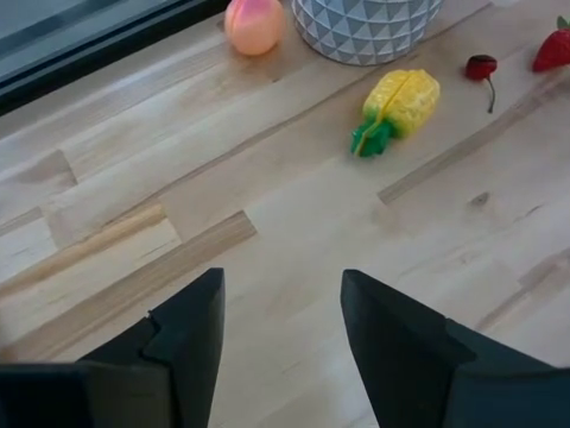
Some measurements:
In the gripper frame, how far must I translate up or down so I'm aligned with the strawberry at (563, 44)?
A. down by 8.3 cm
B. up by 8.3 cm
B
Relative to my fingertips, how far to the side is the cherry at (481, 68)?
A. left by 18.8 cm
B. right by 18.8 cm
B
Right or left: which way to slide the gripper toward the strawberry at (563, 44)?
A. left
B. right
B
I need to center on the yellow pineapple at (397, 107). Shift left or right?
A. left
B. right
B
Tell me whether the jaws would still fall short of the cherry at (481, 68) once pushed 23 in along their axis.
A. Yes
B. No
B
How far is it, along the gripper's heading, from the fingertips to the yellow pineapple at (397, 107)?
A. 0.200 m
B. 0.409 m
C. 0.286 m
A
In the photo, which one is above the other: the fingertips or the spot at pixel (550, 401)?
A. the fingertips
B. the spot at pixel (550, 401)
A
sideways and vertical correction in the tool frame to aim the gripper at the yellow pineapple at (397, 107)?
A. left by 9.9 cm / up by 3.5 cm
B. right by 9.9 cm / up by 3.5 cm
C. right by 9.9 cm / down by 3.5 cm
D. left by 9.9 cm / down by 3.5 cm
B
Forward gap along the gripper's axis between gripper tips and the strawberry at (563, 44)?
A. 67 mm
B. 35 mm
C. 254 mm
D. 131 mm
C
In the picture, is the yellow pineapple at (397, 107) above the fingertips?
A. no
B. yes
B
